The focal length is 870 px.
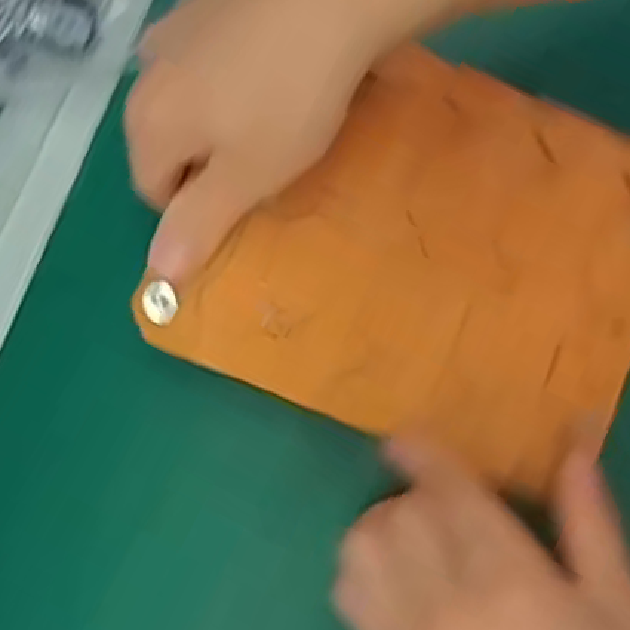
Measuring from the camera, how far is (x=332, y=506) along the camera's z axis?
0.47m

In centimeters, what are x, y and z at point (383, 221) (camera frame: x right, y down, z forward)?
(2.7, -3.7, 34.2)

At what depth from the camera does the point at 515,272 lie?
1.140 ft

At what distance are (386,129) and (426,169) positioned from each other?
0.075ft

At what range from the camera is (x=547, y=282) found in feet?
1.14

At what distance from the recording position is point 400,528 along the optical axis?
0.30 metres

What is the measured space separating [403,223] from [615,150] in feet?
0.31

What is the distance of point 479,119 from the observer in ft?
1.15

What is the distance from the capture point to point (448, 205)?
34.8 cm

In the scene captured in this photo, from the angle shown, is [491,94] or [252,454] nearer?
[491,94]

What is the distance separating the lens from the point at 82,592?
43.0 centimetres

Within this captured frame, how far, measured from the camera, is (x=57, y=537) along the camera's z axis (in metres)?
0.44

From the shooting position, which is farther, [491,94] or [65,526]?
[65,526]

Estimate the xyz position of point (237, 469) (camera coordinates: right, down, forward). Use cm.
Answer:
(-4.1, 8.2, 47.0)

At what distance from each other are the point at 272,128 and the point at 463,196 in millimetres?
97

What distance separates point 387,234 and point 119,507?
0.21 m

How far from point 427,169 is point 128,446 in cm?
22.2

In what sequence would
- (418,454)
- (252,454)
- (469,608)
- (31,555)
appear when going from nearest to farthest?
1. (469,608)
2. (418,454)
3. (31,555)
4. (252,454)

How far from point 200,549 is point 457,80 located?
26.9cm

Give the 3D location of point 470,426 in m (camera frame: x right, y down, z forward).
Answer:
(0.060, 0.043, 0.333)

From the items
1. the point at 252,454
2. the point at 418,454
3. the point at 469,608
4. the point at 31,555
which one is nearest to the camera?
the point at 469,608

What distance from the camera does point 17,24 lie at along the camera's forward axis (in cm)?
35.0

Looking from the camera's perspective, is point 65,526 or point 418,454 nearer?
point 418,454
